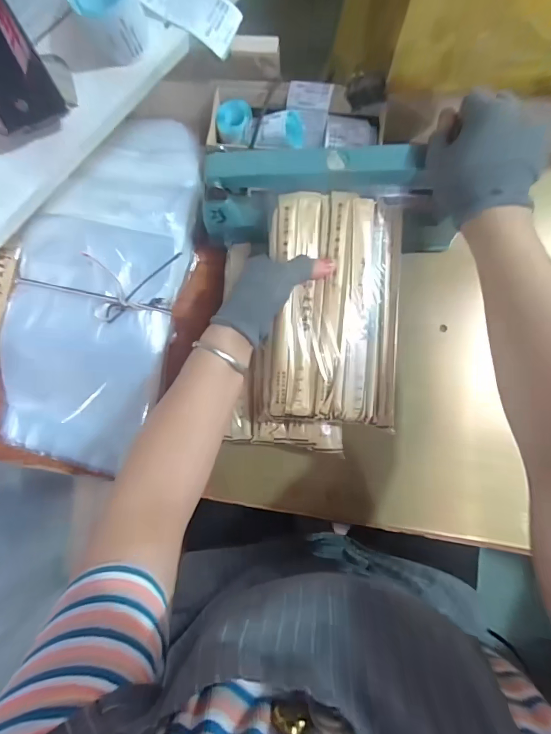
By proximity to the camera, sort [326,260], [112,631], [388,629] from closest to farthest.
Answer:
[112,631] → [388,629] → [326,260]

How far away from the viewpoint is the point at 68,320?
429 mm

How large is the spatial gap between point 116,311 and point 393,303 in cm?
32.3

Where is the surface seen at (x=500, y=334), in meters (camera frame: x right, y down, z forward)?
(0.185, -0.028, 0.303)

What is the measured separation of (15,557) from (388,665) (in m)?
0.602

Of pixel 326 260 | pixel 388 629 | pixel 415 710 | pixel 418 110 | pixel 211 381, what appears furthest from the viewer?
pixel 418 110

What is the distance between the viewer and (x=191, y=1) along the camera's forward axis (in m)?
0.386

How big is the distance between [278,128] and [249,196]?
8.7 cm

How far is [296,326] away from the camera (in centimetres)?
37.3

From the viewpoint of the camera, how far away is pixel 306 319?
0.374 m

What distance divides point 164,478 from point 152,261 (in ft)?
0.855

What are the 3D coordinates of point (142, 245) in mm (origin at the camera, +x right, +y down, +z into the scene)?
(-163, -149, 435)

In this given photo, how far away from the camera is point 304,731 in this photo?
20.2cm

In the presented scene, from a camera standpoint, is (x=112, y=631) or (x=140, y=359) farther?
(x=140, y=359)

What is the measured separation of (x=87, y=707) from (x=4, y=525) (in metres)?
0.496

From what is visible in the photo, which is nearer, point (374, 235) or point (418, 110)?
point (374, 235)

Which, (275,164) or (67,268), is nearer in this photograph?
(275,164)

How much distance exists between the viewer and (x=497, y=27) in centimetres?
32.9

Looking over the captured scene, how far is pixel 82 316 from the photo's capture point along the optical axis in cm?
42.9

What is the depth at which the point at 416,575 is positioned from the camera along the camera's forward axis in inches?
18.01

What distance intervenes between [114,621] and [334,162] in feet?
1.380

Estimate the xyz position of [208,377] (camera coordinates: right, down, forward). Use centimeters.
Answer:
(-6.4, 0.9, 33.8)

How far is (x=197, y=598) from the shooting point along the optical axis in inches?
16.91
